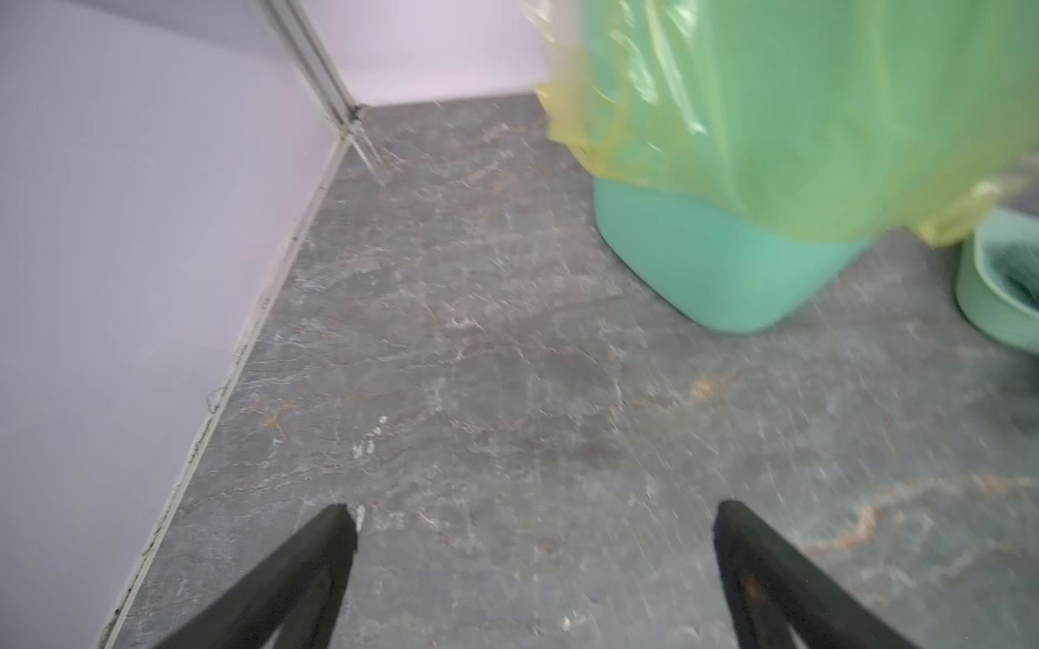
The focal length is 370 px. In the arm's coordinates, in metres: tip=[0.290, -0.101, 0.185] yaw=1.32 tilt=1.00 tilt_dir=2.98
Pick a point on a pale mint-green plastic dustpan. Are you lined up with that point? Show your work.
Pale mint-green plastic dustpan: at (734, 276)
Spot straight below the gripper: (558, 541)
Offset right in the image ≈ 0.116 m
Offset up in the image ≈ 0.127 m
Image right, in the arm's axes = (cos(yaw), sin(yaw)) = (cos(1.32), sin(1.32)) = (0.248, 0.969)
Image up, in the arm's axes = (-sin(yaw), cos(yaw)) = (-0.969, 0.248)
Move = offset right × image right + offset up × image up = 0.116 × (0.248, 0.969) + 0.127 × (-0.969, 0.248) = (-0.094, 0.144) m
Target = tip + move = (0.290, -0.101) + (-0.094, 0.144) = (0.196, 0.043) m
Length of the move = √((-0.094)² + 0.144²) = 0.172 m
Lined up (within 0.02 m)? 0.172 ≥ 0.02, so no
